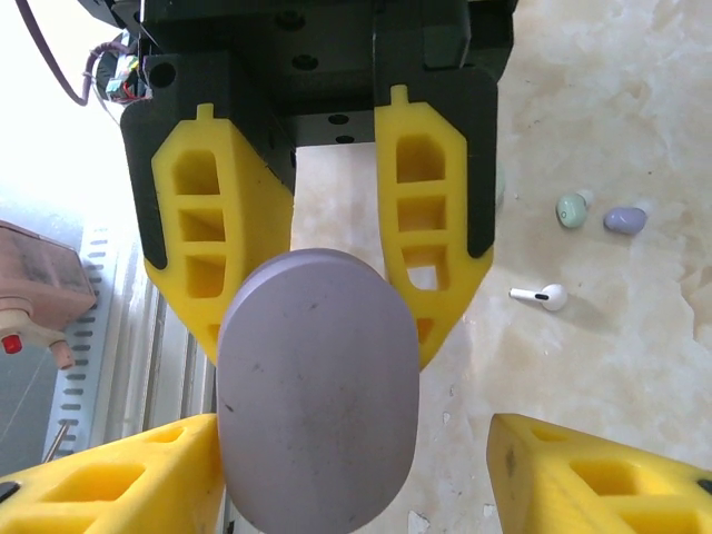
Compare the depth of the mint green earbud @ (572, 209) and the spot at (327, 335); which is closer to the camera? the spot at (327, 335)
Work out how far the lavender earbud @ (625, 219) is from the camera's viewpoint. Use cm. Roughly is fine. Spell it out. twenty-six centimetres
How much more depth does the spot at (121, 259) have than the spot at (609, 348) in cm? Roughly is fine. Spell it out. nine centimetres
does the camera sit more than 40 centimetres from the white stemmed earbud @ (542, 296)
Answer yes or no. no
Which is nearest the camera out of the spot at (699, 306) and the spot at (302, 334)? the spot at (302, 334)
Find the real distance, not the image one, between the mint green earbud @ (572, 209) and the lavender earbud @ (625, 219). Use cm. Roughly is fine. Spell it out. three centimetres
depth from camera for the spot at (642, 175)
Use cm. Roughly is fine. Spell it out. twenty-eight centimetres
What's the distance from my viewpoint to the spot at (434, 43) in cm? Roughly is fine. Spell it out. nine centimetres
